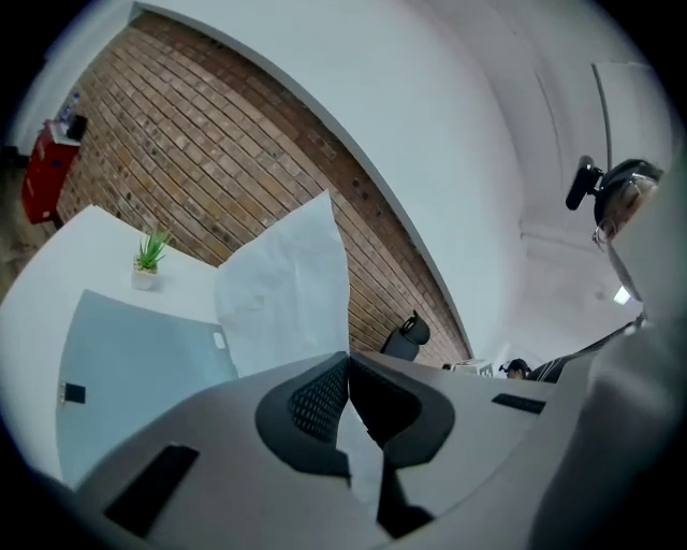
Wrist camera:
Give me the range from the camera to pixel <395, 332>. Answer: 821 mm
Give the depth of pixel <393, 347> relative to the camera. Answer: 842 mm
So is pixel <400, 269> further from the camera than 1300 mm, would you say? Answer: no
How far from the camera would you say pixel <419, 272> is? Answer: 1029 mm
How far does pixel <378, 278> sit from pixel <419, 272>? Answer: 323 mm
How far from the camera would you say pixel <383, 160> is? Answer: 579 mm
